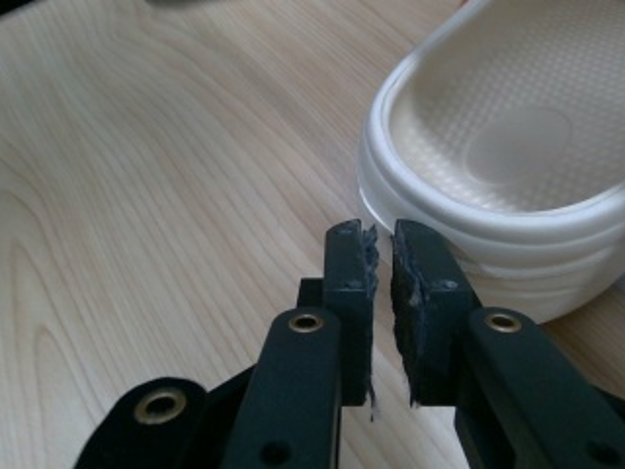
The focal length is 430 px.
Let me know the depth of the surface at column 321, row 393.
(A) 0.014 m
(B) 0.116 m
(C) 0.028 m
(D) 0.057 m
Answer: D
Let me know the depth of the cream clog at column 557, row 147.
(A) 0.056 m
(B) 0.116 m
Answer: B
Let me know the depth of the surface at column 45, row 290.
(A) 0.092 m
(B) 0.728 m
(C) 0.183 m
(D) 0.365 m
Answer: C
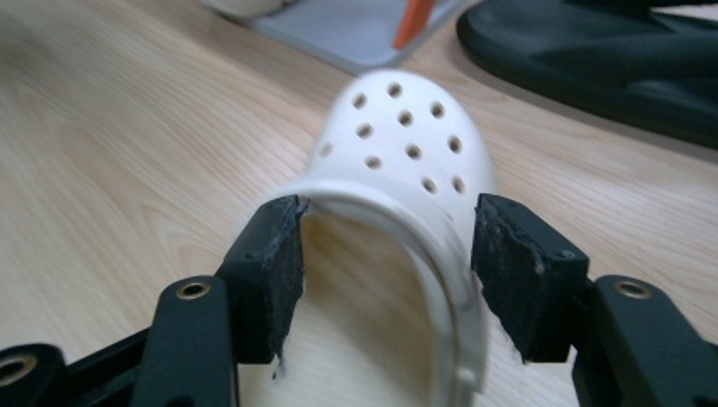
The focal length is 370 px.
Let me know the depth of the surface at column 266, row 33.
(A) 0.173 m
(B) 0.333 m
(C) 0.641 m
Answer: B
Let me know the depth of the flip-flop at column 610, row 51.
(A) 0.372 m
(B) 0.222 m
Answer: B
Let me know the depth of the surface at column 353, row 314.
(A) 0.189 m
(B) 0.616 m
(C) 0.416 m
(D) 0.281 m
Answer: A
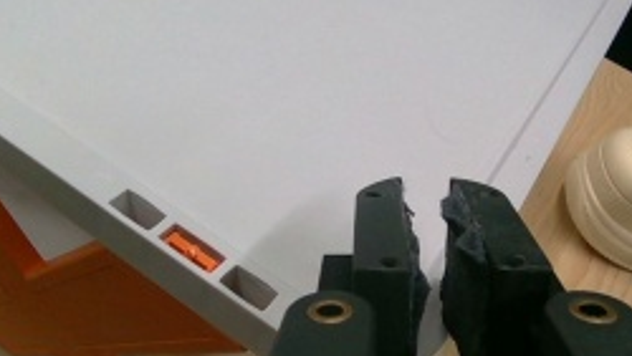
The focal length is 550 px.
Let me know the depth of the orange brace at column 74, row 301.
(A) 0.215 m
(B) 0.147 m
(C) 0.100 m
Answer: B
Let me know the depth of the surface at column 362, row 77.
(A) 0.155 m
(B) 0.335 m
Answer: A
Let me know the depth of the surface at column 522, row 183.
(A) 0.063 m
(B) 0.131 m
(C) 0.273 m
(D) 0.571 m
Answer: B
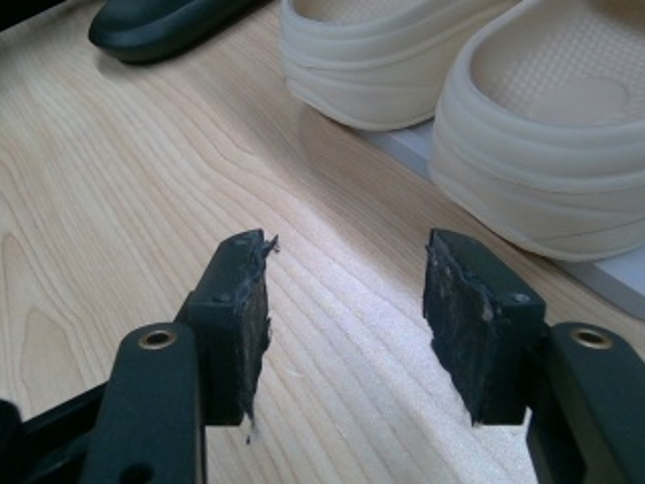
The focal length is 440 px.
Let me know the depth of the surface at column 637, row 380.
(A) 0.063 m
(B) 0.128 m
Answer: A
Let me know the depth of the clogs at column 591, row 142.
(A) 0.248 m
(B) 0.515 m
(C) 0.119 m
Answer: C
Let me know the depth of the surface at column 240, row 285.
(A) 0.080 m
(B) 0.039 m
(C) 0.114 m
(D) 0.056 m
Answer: A
